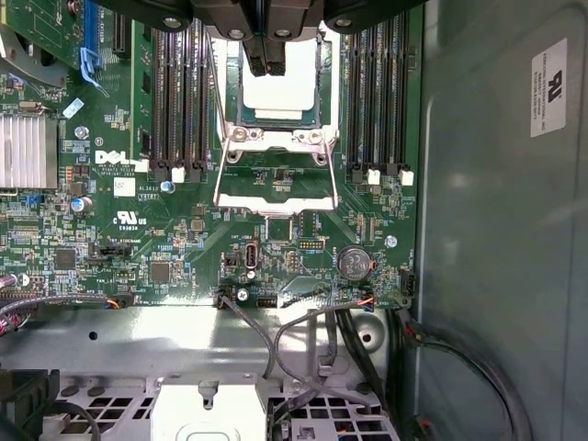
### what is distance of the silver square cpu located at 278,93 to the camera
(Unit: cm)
Close to 21.9 cm.

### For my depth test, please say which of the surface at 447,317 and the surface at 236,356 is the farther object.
It would be the surface at 236,356.

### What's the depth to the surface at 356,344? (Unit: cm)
About 24.5 cm from the camera.

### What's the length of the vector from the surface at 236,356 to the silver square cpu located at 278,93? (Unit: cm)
I get 17.4 cm.

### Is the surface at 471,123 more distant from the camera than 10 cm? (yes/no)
Yes

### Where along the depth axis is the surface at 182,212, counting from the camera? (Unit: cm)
Looks like 22.7 cm.

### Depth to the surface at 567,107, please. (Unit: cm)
Its depth is about 11.7 cm.

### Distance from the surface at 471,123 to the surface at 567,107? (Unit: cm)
About 6.0 cm.

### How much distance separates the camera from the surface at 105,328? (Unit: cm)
About 24.0 cm from the camera.

